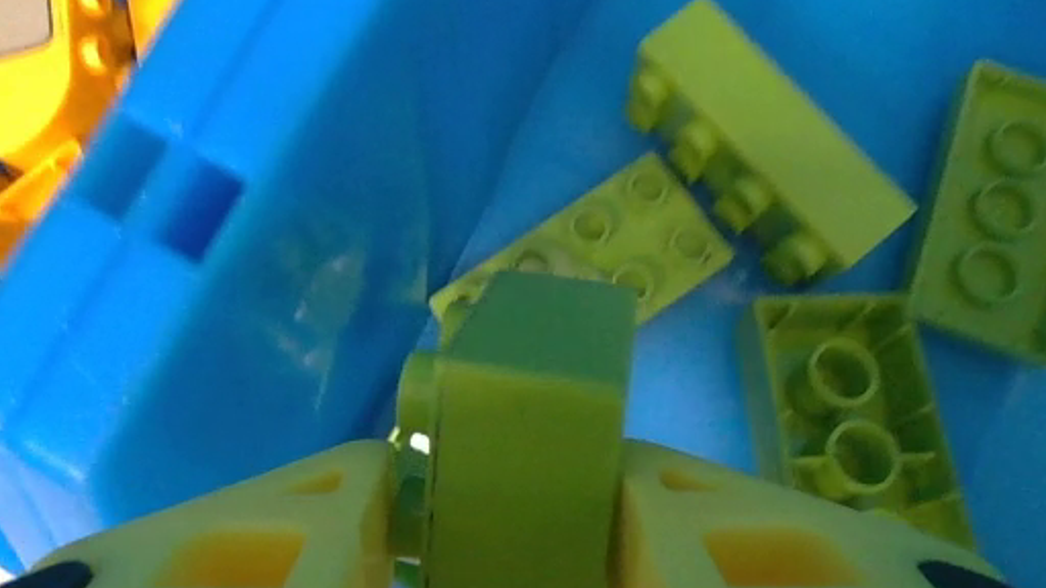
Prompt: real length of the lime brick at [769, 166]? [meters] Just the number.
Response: 0.064

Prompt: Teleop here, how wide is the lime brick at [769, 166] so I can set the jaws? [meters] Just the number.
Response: 0.033

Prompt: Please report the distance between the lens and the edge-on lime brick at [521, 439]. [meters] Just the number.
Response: 0.081

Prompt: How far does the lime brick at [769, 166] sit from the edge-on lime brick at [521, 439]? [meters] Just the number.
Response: 0.106

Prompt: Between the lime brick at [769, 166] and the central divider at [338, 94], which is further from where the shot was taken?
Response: lime brick

